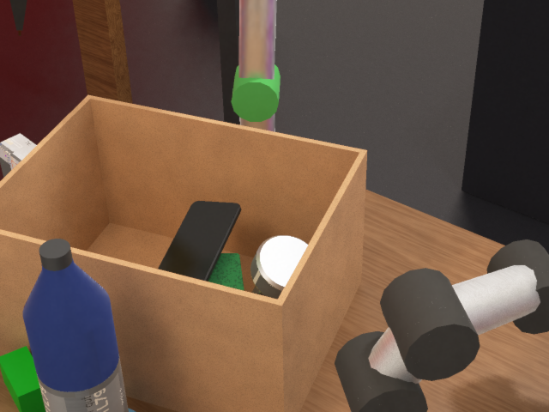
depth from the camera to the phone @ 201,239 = 4 feet
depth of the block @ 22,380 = 4 feet
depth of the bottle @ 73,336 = 3 feet
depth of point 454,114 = 10 feet
